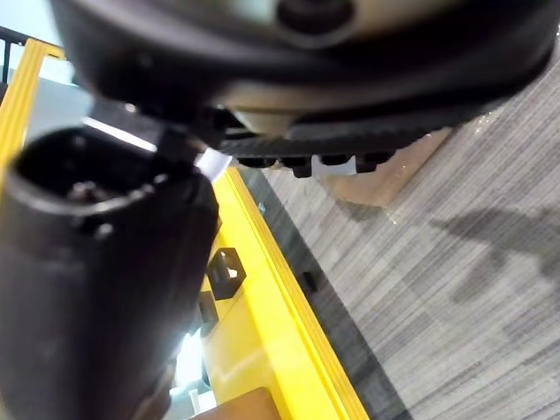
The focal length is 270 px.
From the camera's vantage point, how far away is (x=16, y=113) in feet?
2.084

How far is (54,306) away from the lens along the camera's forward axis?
4.2 cm

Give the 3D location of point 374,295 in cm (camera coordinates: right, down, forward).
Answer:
(26.4, 23.9, 72.8)

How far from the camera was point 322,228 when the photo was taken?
2.864 feet

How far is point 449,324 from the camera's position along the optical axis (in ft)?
1.936

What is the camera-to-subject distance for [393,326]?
0.685m

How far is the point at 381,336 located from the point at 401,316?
8.3 centimetres

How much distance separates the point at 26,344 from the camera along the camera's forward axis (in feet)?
0.141

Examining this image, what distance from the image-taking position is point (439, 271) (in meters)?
0.614

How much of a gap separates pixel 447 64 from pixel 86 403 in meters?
0.088

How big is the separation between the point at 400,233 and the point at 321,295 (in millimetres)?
329

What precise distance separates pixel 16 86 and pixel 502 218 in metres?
1.197

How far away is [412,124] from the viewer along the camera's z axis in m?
0.058

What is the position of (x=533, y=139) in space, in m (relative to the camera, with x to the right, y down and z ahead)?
(0.495, -0.138, 0.500)

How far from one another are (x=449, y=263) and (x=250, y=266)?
1.619ft

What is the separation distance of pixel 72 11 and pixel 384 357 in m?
0.842

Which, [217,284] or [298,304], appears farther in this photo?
[217,284]

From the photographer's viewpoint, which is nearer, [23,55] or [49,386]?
[49,386]

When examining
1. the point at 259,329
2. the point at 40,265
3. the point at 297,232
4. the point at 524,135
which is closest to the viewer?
the point at 40,265

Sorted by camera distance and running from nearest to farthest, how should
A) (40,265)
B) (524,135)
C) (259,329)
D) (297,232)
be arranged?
(40,265)
(524,135)
(259,329)
(297,232)

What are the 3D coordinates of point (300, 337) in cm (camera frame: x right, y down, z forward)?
(4.7, 28.6, 59.0)

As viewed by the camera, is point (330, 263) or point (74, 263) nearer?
point (74, 263)

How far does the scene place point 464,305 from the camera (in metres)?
0.573
